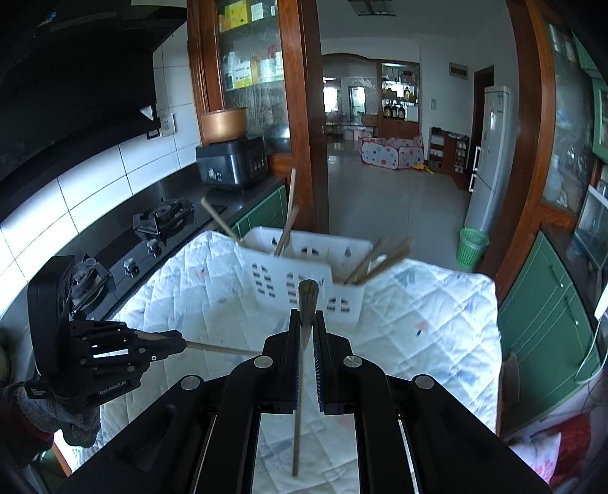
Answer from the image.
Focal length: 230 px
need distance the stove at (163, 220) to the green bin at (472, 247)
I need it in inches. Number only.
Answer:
76.9
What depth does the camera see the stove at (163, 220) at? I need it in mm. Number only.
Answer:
770
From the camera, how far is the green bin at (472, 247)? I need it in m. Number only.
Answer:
1.452
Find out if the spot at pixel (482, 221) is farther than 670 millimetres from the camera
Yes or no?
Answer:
Yes
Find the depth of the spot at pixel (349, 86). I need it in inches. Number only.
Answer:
149.0
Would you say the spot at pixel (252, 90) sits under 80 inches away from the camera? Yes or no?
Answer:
Yes
